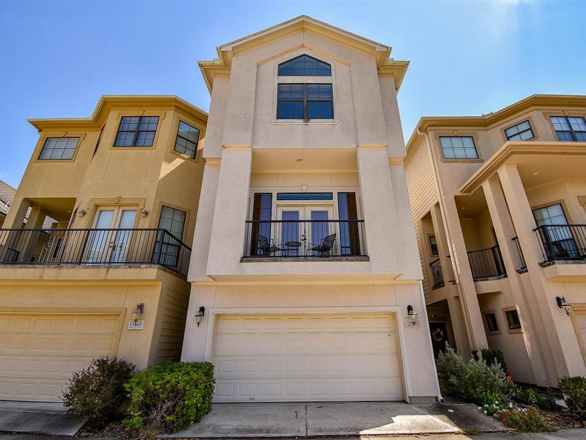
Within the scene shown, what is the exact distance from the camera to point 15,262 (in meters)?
7.96

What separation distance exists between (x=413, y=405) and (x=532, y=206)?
8.48 meters

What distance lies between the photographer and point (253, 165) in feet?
30.5

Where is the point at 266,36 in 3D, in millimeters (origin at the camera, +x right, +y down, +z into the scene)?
(-921, -6593, 10317)

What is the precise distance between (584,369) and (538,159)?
19.5 feet

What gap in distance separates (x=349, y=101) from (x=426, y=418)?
871 centimetres

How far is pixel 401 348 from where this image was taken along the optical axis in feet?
23.3

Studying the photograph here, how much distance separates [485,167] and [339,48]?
661 centimetres

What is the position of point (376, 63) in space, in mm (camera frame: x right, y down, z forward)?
(2948, -5525, 9984)

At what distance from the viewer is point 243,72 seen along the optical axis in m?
9.78

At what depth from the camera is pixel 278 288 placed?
25.5 feet

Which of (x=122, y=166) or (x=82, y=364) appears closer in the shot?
(x=82, y=364)

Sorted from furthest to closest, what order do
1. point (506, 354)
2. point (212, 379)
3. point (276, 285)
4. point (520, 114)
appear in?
point (520, 114)
point (506, 354)
point (276, 285)
point (212, 379)

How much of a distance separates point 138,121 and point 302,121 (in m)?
6.28

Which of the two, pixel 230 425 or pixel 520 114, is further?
pixel 520 114

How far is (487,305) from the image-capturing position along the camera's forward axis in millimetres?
10280

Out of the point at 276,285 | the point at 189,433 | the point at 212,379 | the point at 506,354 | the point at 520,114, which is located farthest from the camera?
the point at 520,114

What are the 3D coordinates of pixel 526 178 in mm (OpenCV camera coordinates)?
(8194, -1454, 9707)

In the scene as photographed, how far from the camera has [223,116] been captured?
9.63 metres

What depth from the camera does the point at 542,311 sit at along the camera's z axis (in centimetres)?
773

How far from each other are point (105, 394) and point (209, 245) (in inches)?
148

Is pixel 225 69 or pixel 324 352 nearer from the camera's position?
pixel 324 352

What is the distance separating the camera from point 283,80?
9903 mm
